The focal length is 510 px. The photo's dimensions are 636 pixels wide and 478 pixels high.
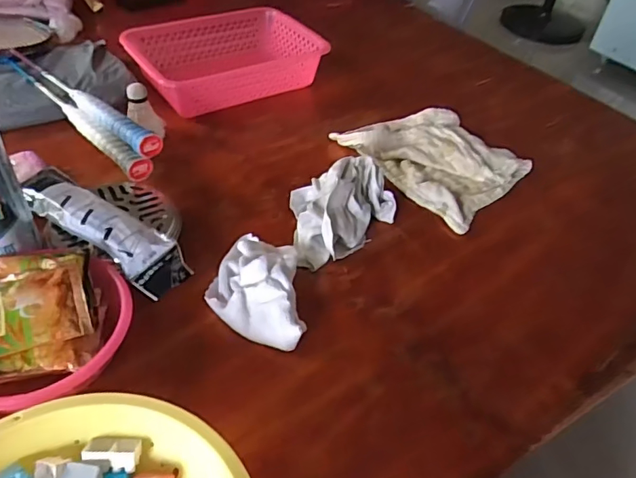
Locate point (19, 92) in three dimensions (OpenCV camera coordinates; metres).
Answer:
(-0.452, -0.222, 0.766)

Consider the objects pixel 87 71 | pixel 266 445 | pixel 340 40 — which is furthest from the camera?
pixel 340 40

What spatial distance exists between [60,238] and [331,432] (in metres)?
0.352

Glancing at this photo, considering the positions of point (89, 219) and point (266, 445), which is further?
point (89, 219)

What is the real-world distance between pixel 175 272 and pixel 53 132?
0.383m

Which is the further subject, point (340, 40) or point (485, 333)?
point (340, 40)

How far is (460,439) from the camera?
45.2cm

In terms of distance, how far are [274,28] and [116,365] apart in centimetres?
69.9

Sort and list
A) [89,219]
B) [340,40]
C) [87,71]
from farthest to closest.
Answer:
[340,40], [87,71], [89,219]

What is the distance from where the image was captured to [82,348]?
44.8cm

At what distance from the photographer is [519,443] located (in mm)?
460

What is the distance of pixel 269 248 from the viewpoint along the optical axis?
58.5cm

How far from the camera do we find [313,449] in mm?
440

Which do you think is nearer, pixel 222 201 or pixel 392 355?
pixel 392 355

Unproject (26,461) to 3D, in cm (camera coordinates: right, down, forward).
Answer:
(-21.8, 16.6, 37.9)

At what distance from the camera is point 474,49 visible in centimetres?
104.1

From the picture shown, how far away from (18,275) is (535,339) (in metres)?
0.519

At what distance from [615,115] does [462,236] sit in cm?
39.7

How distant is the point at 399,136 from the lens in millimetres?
778

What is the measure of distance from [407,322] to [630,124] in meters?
0.547

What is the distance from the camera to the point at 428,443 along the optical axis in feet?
1.476

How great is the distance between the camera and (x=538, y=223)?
2.249ft

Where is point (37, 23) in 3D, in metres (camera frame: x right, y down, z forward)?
(-0.533, -0.410, 0.963)
